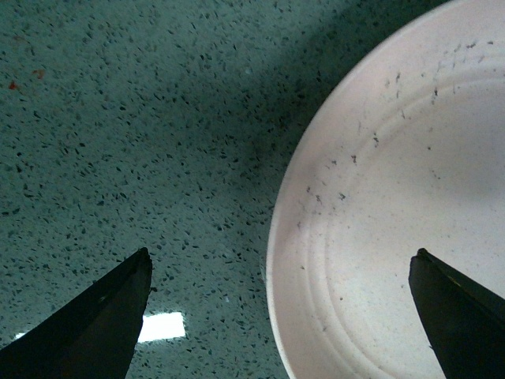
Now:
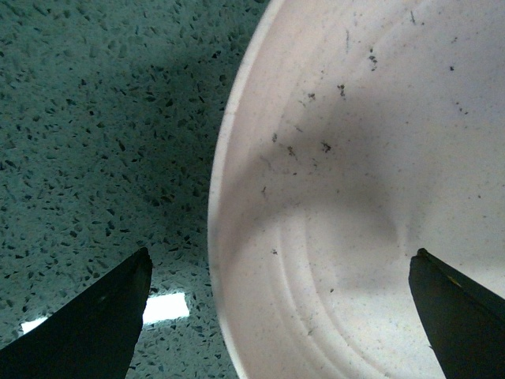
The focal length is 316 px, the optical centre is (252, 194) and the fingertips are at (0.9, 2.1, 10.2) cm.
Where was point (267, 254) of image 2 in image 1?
[297, 268]
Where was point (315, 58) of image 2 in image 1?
[337, 138]
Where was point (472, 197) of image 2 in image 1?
[443, 236]
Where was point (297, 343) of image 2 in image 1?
[315, 337]
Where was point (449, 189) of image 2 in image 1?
[427, 230]
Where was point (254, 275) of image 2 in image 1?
[288, 283]
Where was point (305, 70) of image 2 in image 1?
[330, 145]
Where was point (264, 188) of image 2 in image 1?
[299, 222]
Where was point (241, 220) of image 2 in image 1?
[283, 243]
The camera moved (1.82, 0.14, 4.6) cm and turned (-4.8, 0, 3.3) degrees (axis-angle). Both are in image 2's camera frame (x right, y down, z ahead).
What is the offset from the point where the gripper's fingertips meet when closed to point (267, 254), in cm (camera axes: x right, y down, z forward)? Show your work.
In image 1: (297, 268)
Lens distortion: small
With the camera's turn undone = (297, 268) rotated by (4.8, 0, -3.3) degrees = (300, 238)
Shift in x = 300 - 267 = 33 px
Pixels from centre = 300 - 252 = 48 px
Depth = (focal length * move right - pixels from centre * move ahead) / shift = (316 * 1.82 - 48 * 4.6) / 33 = (575.12 - 220.8) / 33 = 354.32 / 33 = 10.7 cm
Right of the camera = (x - centre x) * depth / focal length = (267 - 252) * 10.7 / 316 = 0.5 cm
Down from the camera = (y - centre y) * depth / focal length = (254 - 194) * 10.7 / 316 = 2.0 cm
Offset = (right, down, depth) - fingertips = (0.5, 2.0, 10.7) - (0.9, 2.1, 10.2) = (-0.4, -0.1, 0.5) cm
Between the fingers? maybe
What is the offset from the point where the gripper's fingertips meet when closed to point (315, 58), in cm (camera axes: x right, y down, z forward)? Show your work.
In image 1: (337, 138)
Lens distortion: small
With the camera's turn undone = (337, 138) rotated by (4.8, 0, -3.3) degrees = (334, 105)
Shift in y = 105 - 58 = 47 px
Pixels from centre = 105 - 194 = -89 px
Depth = (focal length * move down - pixels from centre * move ahead) / shift = (316 * 0.14 - (-89) * 4.6) / 47 = (44.24 - (-409.4)) / 47 = 453.64 / 47 = 9.7 cm
Right of the camera = (x - centre x) * depth / focal length = (315 - 252) * 9.7 / 316 = 1.9 cm
Down from the camera = (y - centre y) * depth / focal length = (58 - 194) * 9.7 / 316 = -4.2 cm
Offset = (right, down, depth) - fingertips = (1.9, -4.2, 9.7) - (0.9, 2.1, 10.2) = (1.0, -6.3, -0.5) cm
Between the fingers? no
